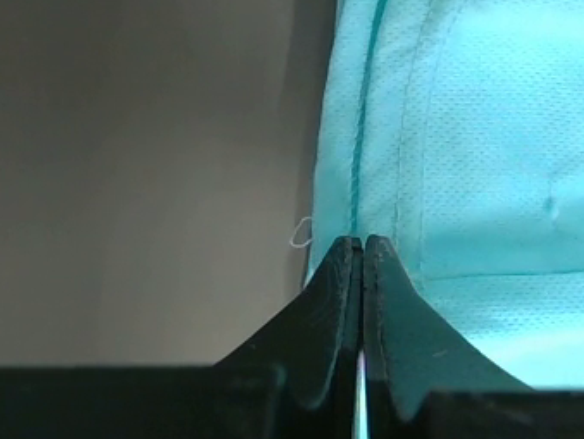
How far away does the spot at pixel column 211, row 248 sit from the point where this was shot?
=> 0.184 m.
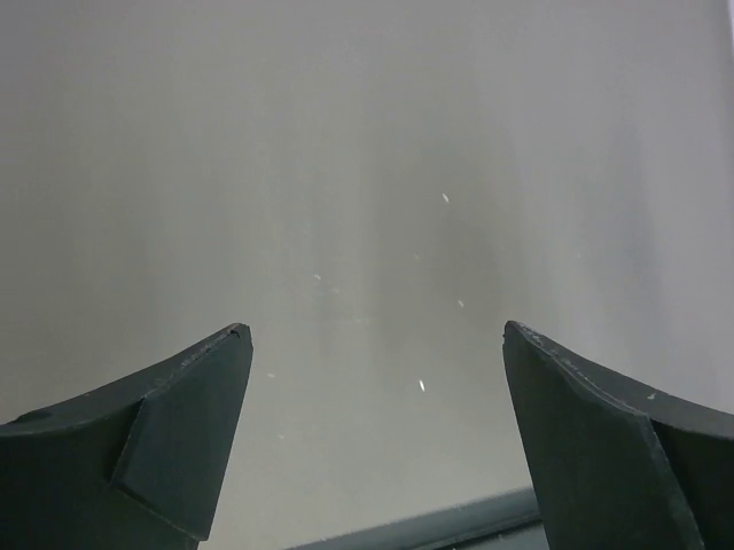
How far away does the spot at pixel column 290, row 272 sit from the point where this was shot?
=> 0.393 m.
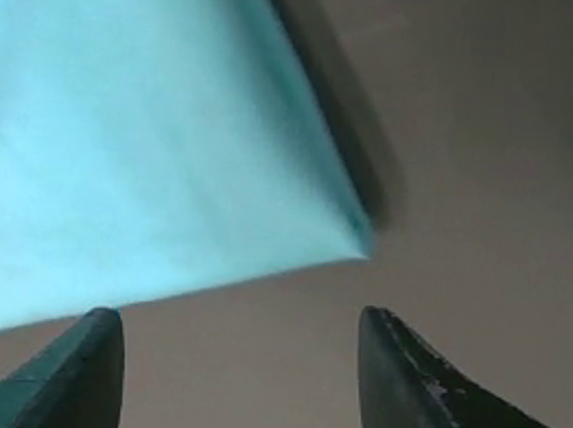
How far away does the spot at pixel column 351, row 60 sit from the point where this was shot?
=> 0.175 m.
